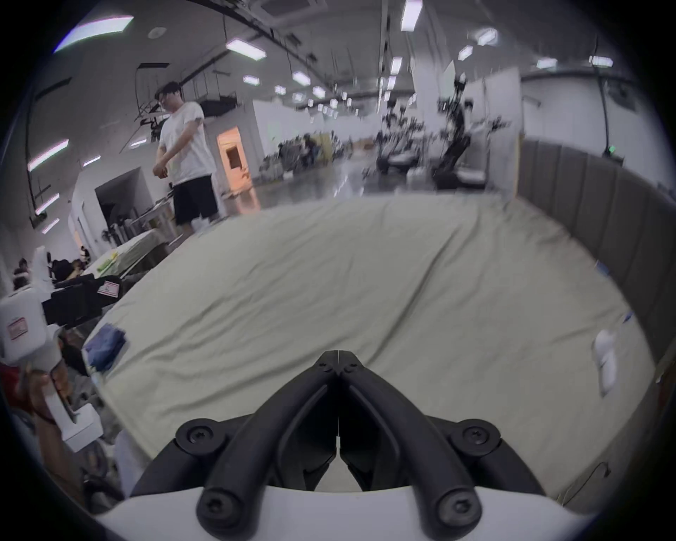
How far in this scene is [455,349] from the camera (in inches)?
10.30

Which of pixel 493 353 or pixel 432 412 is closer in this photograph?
pixel 432 412

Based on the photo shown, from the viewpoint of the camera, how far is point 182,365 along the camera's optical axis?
0.29 metres

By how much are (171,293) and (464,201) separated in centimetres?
123.1

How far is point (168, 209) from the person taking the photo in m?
2.34

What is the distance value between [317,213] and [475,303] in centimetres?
71.8

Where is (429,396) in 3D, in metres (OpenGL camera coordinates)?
(0.121, -0.165, -0.215)

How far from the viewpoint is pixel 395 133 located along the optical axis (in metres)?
3.10

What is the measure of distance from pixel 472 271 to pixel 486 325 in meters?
0.16

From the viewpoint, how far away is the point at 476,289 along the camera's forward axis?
352mm

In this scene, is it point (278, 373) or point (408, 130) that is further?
point (408, 130)

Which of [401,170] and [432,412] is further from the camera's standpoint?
[401,170]

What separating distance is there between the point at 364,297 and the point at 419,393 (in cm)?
21.4

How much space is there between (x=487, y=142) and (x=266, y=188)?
515.7cm

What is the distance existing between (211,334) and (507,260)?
729mm

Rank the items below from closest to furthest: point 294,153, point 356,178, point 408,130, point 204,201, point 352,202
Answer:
1. point 352,202
2. point 204,201
3. point 408,130
4. point 356,178
5. point 294,153

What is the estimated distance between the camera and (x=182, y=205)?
51.60 inches

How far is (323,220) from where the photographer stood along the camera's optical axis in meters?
0.78

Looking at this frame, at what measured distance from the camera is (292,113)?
235.38 inches

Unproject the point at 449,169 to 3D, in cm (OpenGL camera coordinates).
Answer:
(135.2, 122.6, -198.9)

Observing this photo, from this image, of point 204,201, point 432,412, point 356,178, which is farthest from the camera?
point 356,178

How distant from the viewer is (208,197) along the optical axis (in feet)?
4.66

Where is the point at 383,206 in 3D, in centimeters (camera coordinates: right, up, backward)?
(19.4, 27.8, -81.6)
